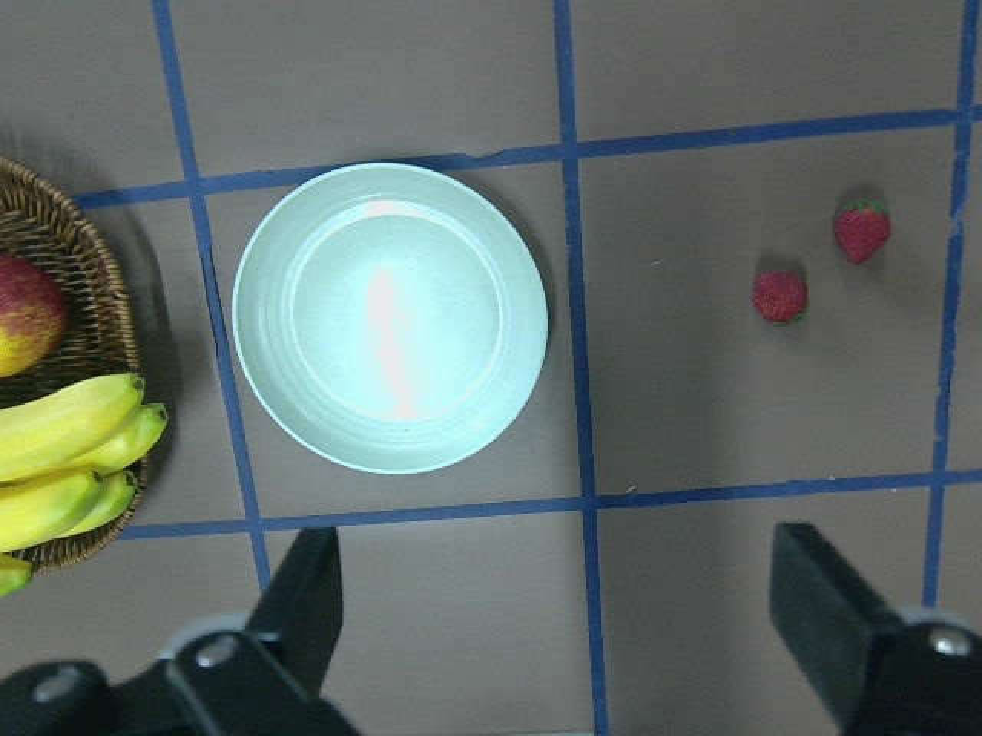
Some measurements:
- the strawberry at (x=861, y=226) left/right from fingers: 0.19 metres to the right
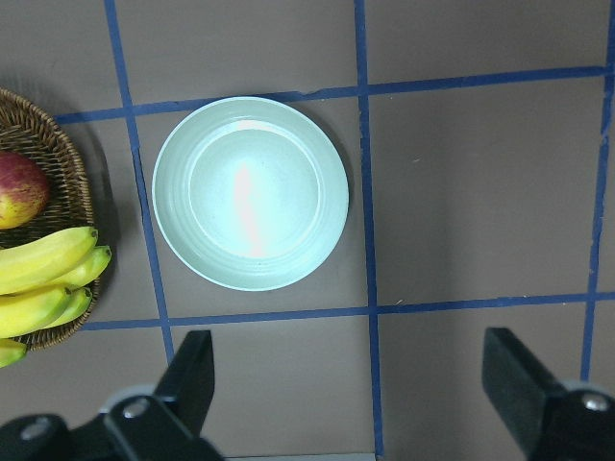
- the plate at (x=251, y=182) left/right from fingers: 0.08 metres to the left
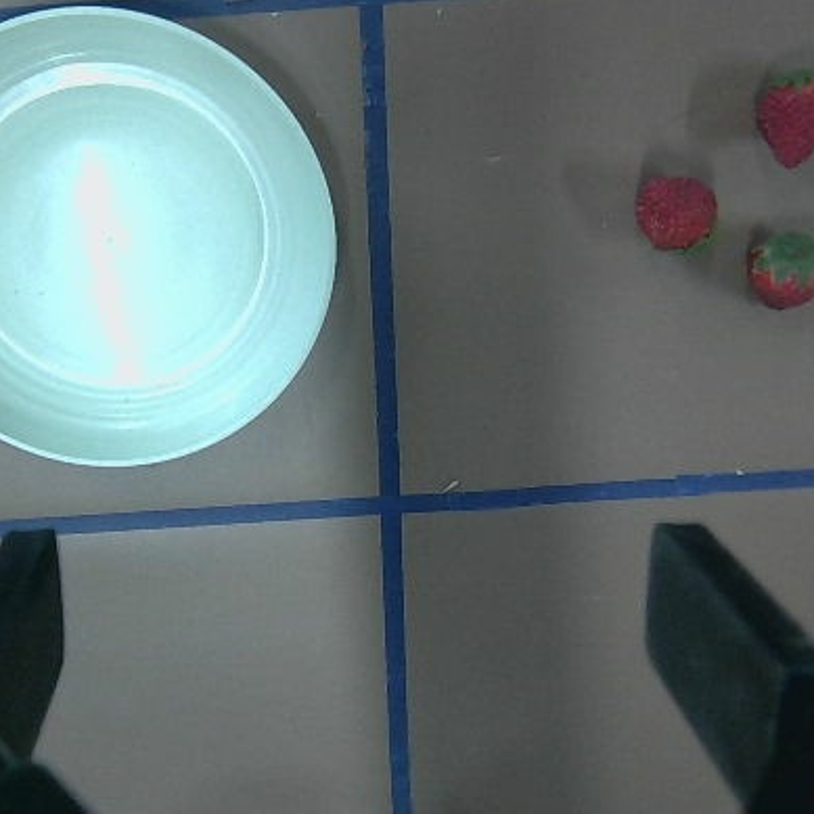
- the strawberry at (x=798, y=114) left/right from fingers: 0.19 metres to the right
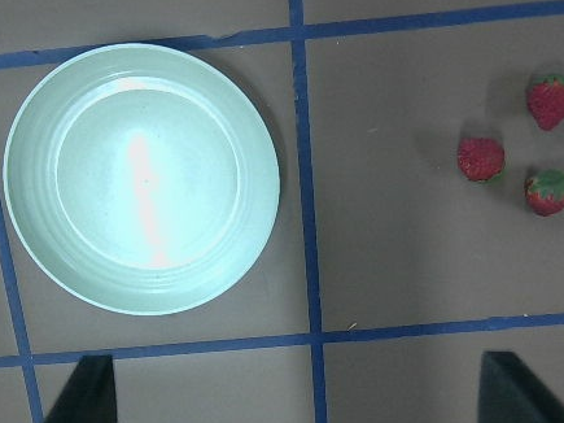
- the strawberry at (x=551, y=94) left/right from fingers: 0.18 metres to the right
